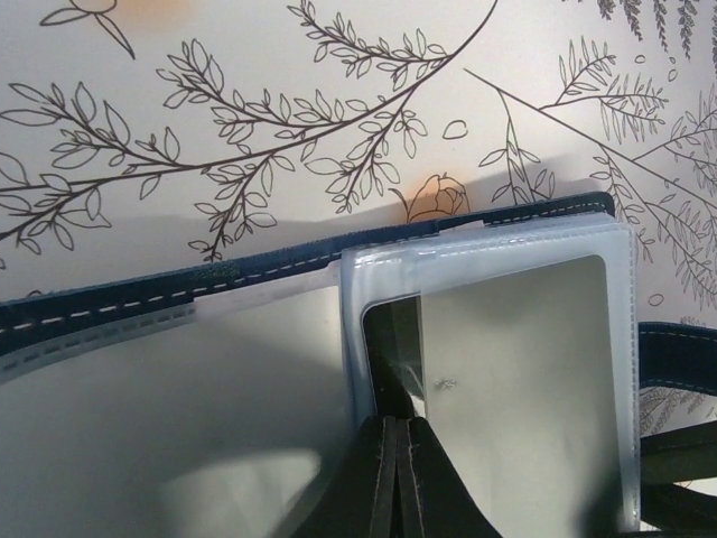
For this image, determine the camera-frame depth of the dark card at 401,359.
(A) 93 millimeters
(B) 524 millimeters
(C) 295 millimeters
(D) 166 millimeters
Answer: (A) 93 millimeters
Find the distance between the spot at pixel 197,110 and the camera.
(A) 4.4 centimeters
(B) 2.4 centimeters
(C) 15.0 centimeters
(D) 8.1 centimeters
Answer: (D) 8.1 centimeters
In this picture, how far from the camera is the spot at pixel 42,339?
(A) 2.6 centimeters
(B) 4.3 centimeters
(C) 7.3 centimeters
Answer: (C) 7.3 centimeters
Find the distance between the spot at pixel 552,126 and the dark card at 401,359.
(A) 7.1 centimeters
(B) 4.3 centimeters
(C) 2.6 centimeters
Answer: (A) 7.1 centimeters
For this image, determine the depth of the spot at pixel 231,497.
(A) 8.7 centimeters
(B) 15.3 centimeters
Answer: (A) 8.7 centimeters
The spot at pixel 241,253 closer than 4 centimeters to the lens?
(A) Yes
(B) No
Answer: (B) No
